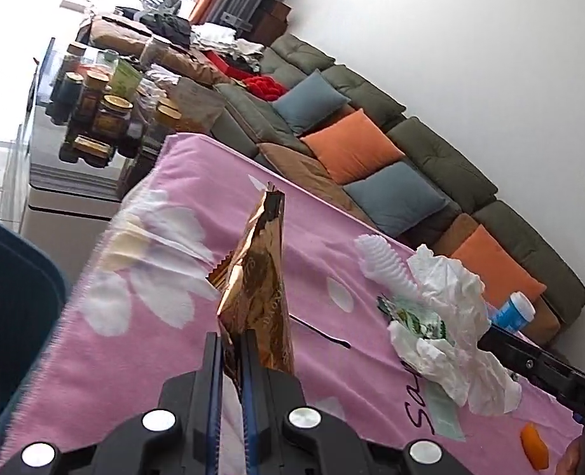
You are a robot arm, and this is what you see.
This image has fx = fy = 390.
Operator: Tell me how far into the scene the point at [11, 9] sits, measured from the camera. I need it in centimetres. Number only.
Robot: 253.4
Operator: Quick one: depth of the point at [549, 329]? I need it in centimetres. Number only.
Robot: 131.0
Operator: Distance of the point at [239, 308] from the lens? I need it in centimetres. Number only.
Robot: 11.1
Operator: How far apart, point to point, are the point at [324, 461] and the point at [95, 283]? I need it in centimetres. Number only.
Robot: 18.3
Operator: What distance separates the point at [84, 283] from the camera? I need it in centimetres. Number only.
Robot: 20.0
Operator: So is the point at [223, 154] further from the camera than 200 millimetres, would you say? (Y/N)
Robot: Y
